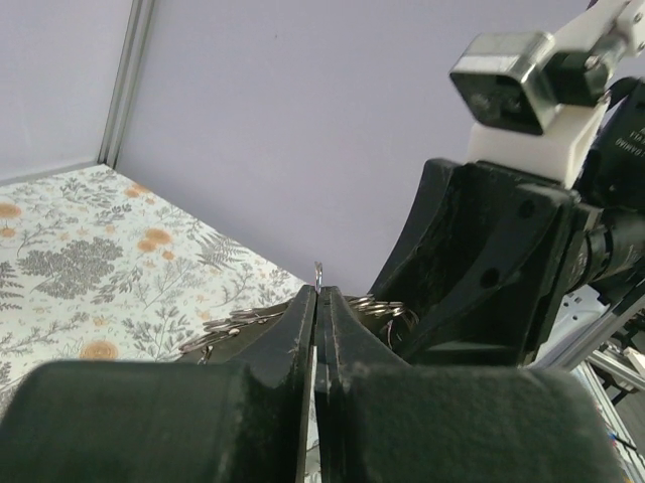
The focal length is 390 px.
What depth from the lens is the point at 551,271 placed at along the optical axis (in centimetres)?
17.2

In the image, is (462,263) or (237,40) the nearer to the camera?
(462,263)

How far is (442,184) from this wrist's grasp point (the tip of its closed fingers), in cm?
9.5

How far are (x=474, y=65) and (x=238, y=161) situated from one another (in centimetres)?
67.0

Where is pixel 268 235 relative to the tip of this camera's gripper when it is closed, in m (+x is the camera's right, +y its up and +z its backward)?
(-0.116, 0.042, -0.683)

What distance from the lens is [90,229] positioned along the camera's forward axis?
2.076ft

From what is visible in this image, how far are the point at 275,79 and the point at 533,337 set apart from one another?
0.665 meters

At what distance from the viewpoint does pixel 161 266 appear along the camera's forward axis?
64.0 centimetres

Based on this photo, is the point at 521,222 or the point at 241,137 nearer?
the point at 521,222

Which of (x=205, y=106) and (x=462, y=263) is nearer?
(x=462, y=263)

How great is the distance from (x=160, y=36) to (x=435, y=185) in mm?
755

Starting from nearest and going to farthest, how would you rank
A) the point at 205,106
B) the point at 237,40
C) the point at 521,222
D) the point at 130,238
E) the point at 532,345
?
the point at 521,222 → the point at 532,345 → the point at 130,238 → the point at 237,40 → the point at 205,106

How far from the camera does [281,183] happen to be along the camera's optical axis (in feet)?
2.578

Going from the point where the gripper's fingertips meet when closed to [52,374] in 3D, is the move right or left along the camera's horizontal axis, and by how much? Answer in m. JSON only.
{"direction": "left", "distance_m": 0.019}

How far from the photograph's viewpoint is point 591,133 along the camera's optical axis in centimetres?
17.3

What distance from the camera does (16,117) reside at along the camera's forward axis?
24.38 inches

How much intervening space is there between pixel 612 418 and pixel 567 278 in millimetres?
1011

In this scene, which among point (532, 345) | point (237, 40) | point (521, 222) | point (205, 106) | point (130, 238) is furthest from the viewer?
point (205, 106)

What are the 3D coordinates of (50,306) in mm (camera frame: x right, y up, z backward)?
(-343, -75, -484)

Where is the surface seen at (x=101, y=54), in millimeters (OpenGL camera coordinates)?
(-408, 351, -706)

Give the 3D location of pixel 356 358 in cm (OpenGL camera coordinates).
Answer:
(0.6, -2.3, -8.0)

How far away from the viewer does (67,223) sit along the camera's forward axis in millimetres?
618

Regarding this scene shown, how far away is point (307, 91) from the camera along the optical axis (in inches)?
28.02

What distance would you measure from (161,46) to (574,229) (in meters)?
0.815

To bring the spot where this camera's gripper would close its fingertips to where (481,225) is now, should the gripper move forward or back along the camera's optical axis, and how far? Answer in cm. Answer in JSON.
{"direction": "forward", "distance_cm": 4.8}

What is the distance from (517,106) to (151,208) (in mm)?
727

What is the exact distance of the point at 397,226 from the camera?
758 millimetres
